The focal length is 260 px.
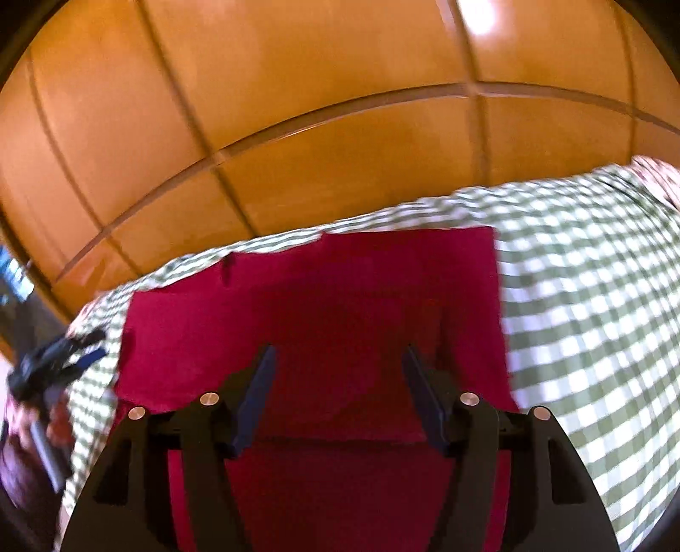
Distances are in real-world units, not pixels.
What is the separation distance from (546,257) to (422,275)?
0.137 metres

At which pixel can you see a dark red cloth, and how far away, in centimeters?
[340, 306], 19.6 centimeters

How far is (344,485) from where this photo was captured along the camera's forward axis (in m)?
0.126

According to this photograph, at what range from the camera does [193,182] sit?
1.196ft

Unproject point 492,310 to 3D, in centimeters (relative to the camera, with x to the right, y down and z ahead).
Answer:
(10.5, 1.7, 15.8)

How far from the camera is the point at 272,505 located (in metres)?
0.125

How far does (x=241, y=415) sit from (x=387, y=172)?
13.88 inches

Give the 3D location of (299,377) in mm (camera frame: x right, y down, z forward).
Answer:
(-29, 65, 173)

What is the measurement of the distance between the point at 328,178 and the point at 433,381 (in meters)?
0.334

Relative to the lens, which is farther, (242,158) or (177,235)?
(177,235)

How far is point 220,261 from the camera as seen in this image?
0.319 m

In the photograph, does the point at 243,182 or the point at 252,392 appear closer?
the point at 252,392

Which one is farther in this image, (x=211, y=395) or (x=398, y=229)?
(x=398, y=229)

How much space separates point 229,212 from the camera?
0.408 meters

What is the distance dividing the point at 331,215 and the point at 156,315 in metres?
0.292

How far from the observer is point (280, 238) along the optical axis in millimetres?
373

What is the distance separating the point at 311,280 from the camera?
0.220m

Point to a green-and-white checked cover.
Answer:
(595, 297)

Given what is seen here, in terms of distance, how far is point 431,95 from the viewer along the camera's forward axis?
0.839 ft
